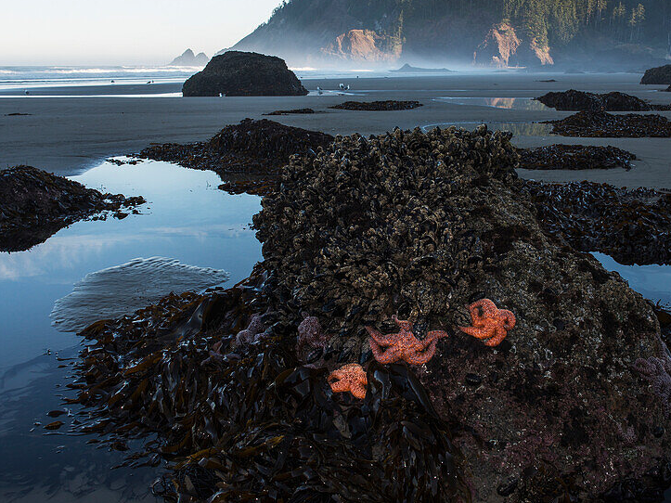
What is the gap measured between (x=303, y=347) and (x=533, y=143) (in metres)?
10.8

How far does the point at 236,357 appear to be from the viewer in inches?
123

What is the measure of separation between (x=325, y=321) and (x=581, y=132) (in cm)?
1321

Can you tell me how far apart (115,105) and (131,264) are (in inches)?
876

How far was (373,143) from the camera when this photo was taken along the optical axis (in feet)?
11.9

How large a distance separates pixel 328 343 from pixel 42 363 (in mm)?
1846

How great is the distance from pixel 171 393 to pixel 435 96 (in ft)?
94.1

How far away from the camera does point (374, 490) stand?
2.35m

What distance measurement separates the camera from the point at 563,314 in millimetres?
2754

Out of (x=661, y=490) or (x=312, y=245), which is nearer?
(x=661, y=490)

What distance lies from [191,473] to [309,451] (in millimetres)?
476

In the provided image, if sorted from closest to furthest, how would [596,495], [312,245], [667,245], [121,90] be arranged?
[596,495]
[312,245]
[667,245]
[121,90]

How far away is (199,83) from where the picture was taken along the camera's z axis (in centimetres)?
3266

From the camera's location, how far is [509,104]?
967 inches

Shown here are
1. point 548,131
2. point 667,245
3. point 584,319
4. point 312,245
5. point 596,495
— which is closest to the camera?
point 596,495

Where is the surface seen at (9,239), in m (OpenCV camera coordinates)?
(-3.37, -0.13, 6.64)

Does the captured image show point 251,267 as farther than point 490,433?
Yes

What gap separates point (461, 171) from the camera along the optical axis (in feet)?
11.4

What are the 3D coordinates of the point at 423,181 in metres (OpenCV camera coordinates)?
(0.49, -0.39, 3.28)

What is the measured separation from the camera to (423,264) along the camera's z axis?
2873 millimetres

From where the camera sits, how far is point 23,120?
62.6ft

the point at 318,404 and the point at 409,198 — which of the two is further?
the point at 409,198

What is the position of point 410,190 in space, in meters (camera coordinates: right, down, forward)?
(0.42, -0.34, 3.28)
